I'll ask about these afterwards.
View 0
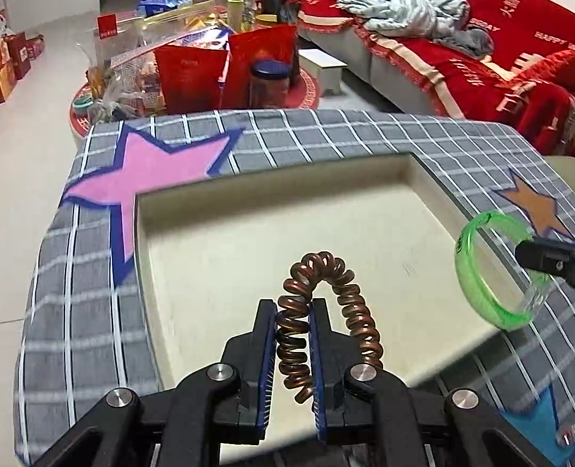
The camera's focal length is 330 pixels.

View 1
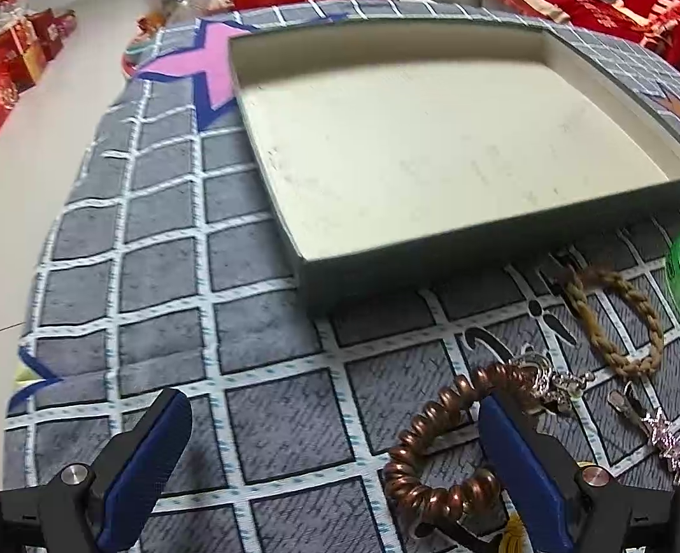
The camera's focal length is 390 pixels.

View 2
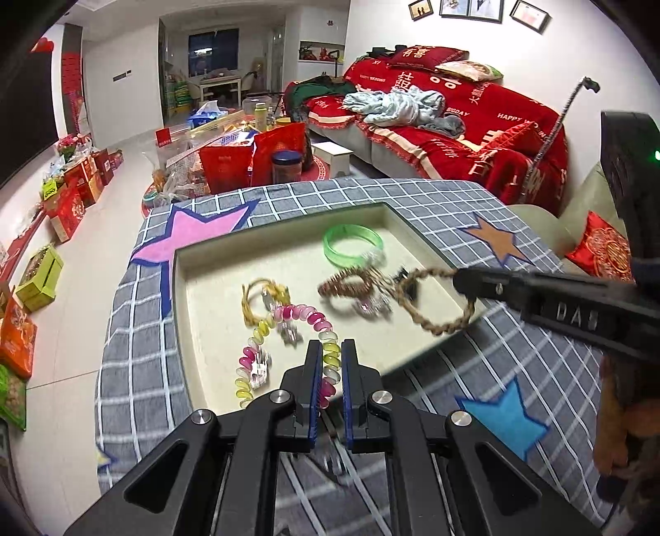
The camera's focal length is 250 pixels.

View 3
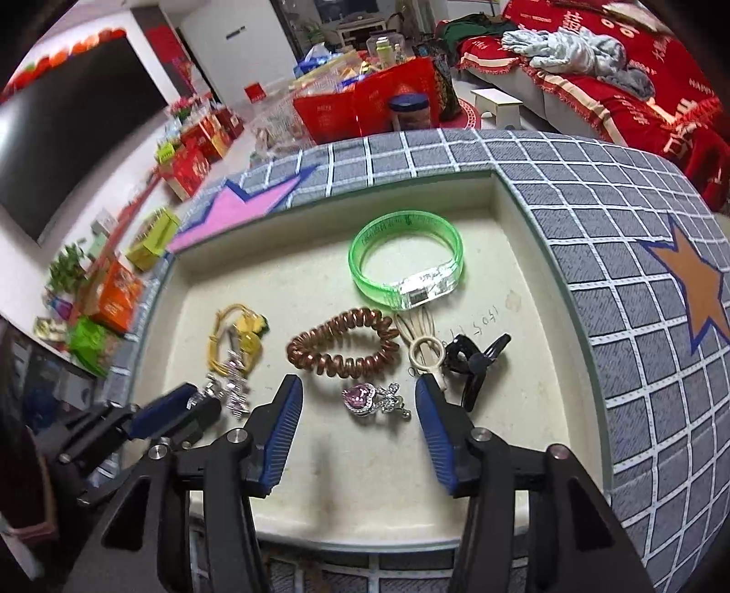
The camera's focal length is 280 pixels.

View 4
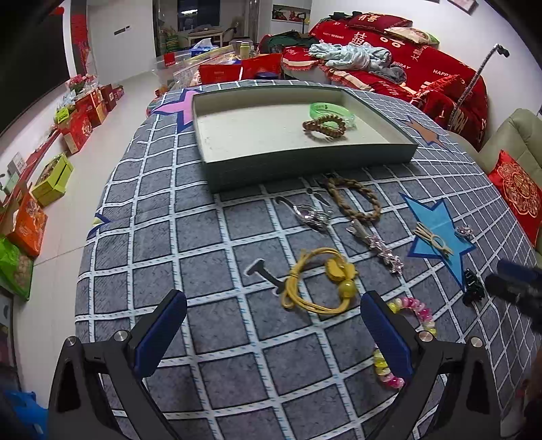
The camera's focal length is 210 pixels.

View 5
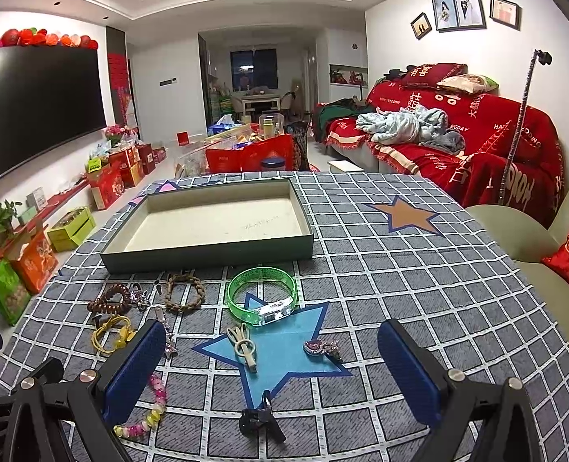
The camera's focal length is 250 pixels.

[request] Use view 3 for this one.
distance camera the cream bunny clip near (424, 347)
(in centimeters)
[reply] About 15 centimetres from the camera.
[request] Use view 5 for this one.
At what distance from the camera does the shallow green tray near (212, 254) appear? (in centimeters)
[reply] Depth: 29 centimetres.
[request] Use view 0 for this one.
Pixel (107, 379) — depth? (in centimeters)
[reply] I'd say 18 centimetres.
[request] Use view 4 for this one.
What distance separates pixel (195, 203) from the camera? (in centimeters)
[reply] That's 18 centimetres.
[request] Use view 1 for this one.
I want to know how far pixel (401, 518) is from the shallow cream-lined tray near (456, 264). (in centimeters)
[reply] roughly 9 centimetres
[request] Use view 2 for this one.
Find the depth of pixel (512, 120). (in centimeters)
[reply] 103 centimetres.
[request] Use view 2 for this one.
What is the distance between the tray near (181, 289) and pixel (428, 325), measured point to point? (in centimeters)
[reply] Estimated: 24 centimetres.
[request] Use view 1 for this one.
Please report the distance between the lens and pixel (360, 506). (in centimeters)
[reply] About 11 centimetres from the camera.
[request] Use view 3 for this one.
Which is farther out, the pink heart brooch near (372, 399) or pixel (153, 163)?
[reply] Probably pixel (153, 163).
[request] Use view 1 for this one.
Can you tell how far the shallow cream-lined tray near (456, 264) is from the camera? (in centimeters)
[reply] The camera is 14 centimetres from the shallow cream-lined tray near (456, 264).
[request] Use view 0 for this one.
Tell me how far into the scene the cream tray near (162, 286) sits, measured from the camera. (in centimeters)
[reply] About 24 centimetres from the camera.
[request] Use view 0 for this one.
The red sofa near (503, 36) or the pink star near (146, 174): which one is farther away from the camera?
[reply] The red sofa is deeper.
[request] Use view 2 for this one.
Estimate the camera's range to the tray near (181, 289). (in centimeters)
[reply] The tray near (181, 289) sits about 24 centimetres away.
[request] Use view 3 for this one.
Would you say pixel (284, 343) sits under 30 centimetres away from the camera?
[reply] Yep.
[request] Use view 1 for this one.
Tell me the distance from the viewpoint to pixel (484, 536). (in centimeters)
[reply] Close to 10 centimetres.
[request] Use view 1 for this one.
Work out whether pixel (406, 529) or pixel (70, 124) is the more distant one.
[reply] It's pixel (70, 124).
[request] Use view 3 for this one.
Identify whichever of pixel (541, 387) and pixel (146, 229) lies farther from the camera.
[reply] Pixel (146, 229).
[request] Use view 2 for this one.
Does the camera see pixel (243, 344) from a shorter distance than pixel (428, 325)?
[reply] Nope.
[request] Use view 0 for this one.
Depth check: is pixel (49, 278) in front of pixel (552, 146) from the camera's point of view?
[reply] Yep.
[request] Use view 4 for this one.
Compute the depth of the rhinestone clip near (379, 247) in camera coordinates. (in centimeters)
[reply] I'd estimate 16 centimetres.
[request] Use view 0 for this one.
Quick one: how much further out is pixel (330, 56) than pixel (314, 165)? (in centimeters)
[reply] About 146 centimetres further away.
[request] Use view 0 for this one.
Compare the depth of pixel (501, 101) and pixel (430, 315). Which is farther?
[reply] Pixel (501, 101) sits farther back.
